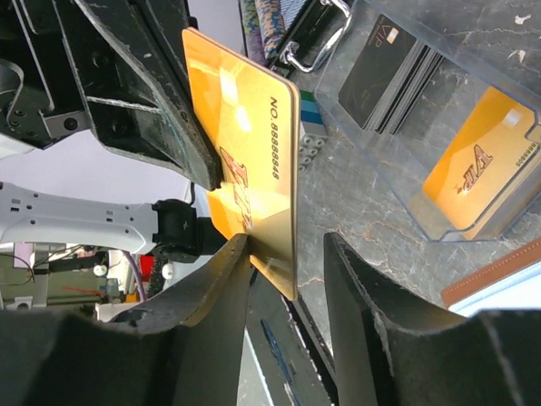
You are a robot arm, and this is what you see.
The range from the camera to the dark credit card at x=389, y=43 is 31.7 centimetres.
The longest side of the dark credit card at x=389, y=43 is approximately 8.2 centimetres.
